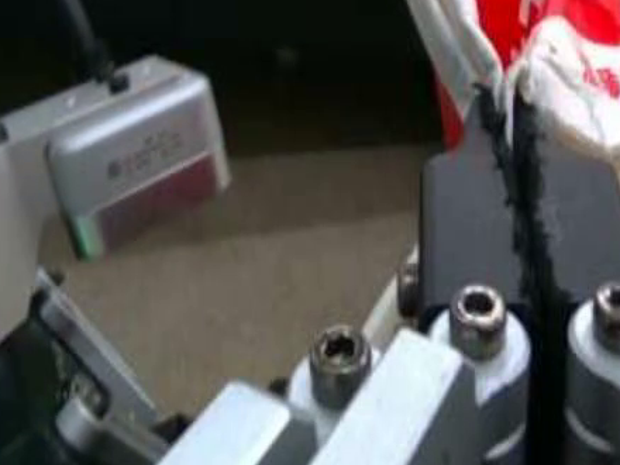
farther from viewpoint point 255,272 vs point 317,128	point 317,128
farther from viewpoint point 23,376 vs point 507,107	point 23,376
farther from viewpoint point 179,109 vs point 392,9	point 392,9
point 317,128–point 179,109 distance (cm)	108.0
